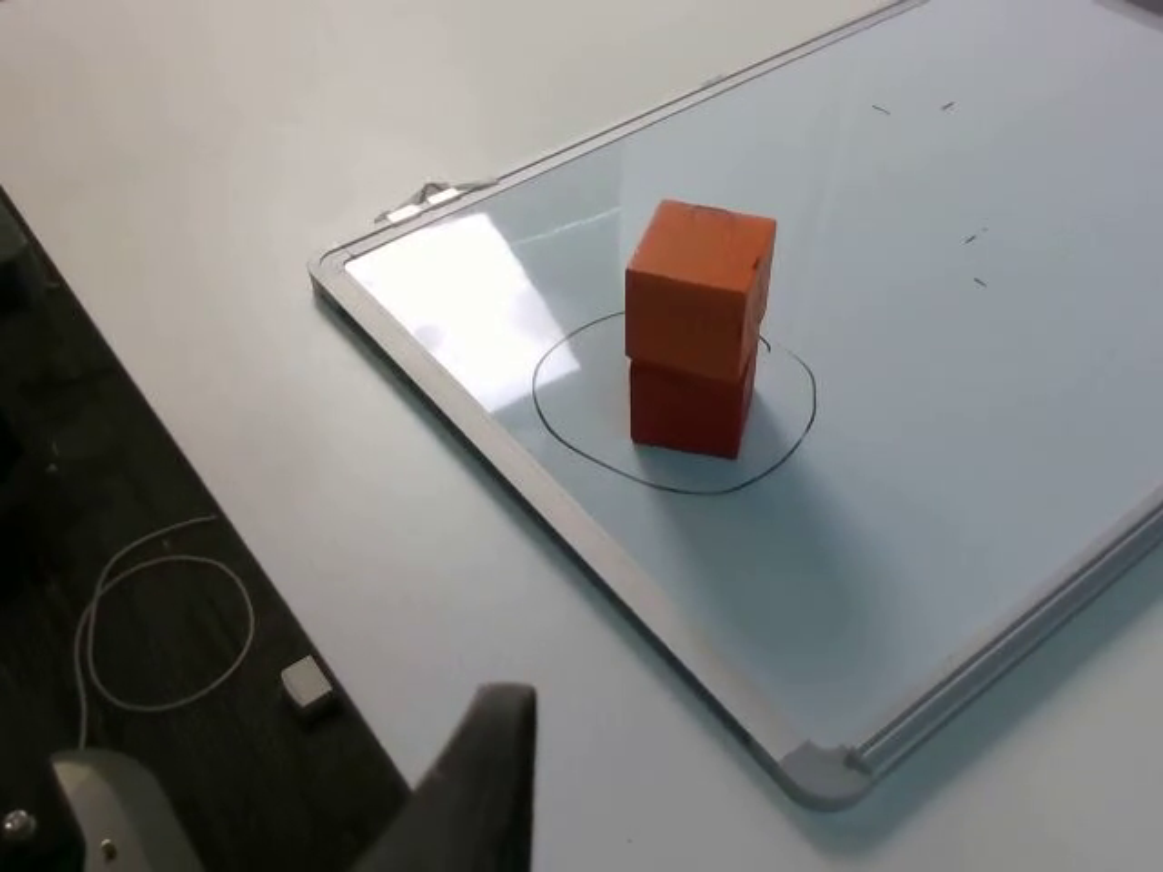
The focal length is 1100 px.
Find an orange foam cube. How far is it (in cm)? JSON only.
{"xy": [700, 264], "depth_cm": 43.1}
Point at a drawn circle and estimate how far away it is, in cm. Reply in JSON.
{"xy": [578, 376], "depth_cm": 53.6}
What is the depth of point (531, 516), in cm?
48.3
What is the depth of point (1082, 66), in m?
0.72
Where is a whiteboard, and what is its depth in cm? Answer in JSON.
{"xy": [947, 473], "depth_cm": 48.9}
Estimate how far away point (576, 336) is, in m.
0.56
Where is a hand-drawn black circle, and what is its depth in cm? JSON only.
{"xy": [667, 489], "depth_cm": 48.5}
